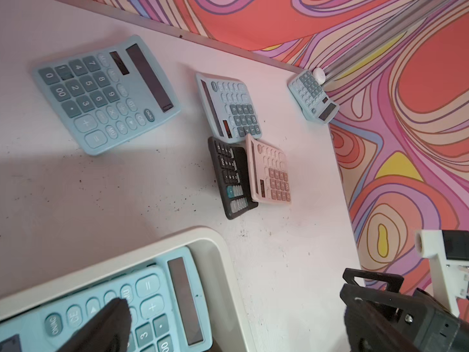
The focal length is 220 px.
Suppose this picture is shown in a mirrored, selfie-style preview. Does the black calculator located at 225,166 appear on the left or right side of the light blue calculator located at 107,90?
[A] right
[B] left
B
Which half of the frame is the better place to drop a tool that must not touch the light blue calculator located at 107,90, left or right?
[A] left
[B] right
B
